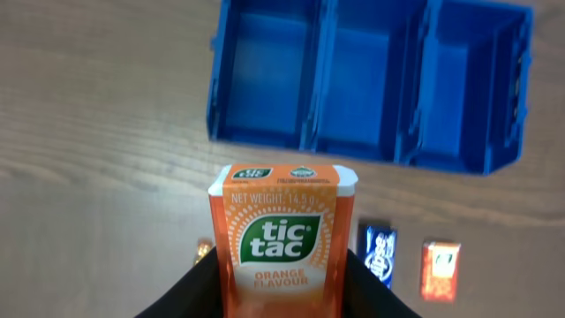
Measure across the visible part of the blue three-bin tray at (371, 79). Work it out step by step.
Actual size ≈ 29.1 cm
Edge pixels: (213, 63), (526, 91)
Apparent size = √((526 - 213)² + (91 - 63)²) = 314 px
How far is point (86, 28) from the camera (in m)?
0.32
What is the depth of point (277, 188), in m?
0.07
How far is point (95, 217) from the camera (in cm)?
31.3
